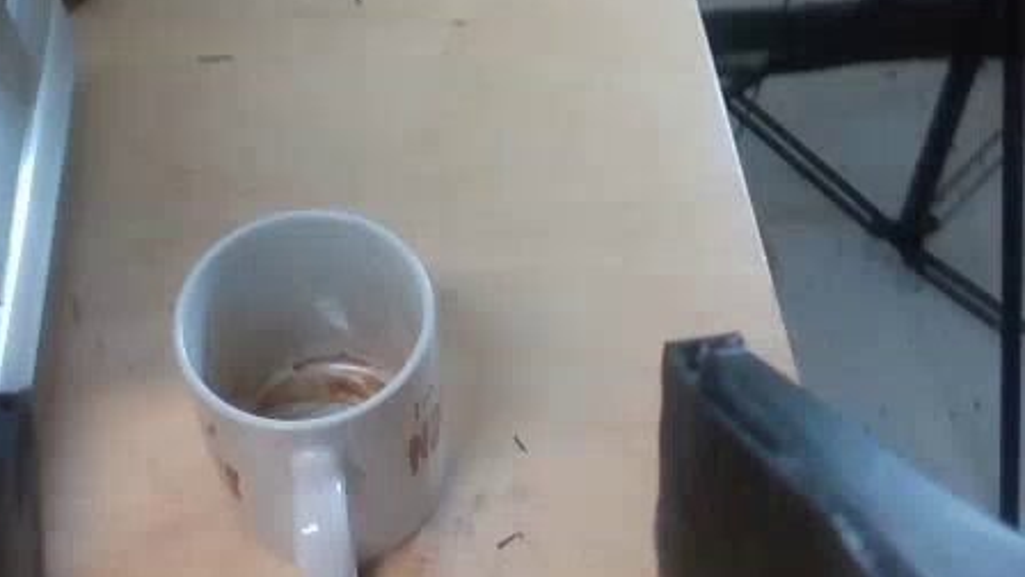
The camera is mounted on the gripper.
**Actual length of the white mug, please.**
End to end, the white mug spans about 11.8 cm.

**I'm wondering whether the white mug is less wide than 5 cm.**
no

**What's the 3D distance the white mug near (305,317) to the black tripod near (895,24)?**
A straight line from the white mug near (305,317) to the black tripod near (895,24) would be 124.5 cm long.

**Which object has the greater depth, the white mug or the black tripod?**
As for the white mug and the black tripod, the farther away is the black tripod.

